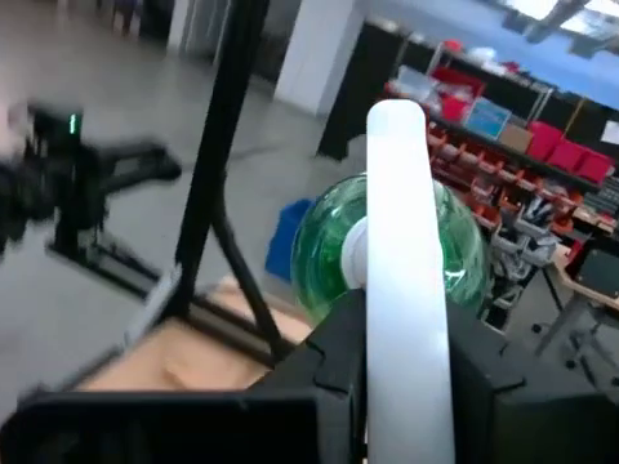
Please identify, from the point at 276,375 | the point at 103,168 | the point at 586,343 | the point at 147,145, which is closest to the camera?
the point at 276,375

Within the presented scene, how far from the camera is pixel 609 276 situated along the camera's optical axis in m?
1.850

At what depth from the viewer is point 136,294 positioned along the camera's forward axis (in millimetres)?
785

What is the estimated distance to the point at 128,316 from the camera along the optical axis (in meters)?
0.748

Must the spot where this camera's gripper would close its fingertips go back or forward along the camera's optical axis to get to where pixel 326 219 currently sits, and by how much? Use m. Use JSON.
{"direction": "forward", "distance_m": 0.019}

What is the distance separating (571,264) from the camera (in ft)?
6.545

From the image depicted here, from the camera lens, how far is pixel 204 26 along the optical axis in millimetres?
5961

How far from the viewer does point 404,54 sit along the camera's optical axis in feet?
13.967

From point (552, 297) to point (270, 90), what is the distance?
4.158m

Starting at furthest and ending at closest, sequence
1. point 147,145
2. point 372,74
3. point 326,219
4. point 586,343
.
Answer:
point 372,74 → point 586,343 → point 147,145 → point 326,219

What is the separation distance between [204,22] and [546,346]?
5836 millimetres

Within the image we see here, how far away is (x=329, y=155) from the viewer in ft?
15.933

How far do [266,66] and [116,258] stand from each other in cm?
512.5

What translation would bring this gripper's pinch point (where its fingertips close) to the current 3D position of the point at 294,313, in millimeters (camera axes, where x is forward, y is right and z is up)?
(761, -50, -151)

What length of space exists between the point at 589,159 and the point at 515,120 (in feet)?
1.303

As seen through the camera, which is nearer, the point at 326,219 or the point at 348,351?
the point at 348,351

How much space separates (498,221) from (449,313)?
7.174 feet

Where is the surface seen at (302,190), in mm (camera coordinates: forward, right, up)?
(3983, -56, 399)

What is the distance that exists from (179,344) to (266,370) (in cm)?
15.1

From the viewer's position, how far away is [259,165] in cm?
423.2

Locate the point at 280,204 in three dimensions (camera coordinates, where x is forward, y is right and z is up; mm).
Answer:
(3495, -231, 230)

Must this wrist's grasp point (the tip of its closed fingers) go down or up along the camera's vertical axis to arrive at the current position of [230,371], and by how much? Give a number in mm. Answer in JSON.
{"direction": "down", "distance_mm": 211}

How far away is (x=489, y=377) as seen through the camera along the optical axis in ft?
0.191

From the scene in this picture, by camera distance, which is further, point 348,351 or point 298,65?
point 298,65

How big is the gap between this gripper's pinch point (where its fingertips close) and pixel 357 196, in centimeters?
3.5

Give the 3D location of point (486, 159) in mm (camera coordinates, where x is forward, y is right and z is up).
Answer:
(2034, 906, 372)

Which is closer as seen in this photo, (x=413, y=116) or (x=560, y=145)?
(x=413, y=116)
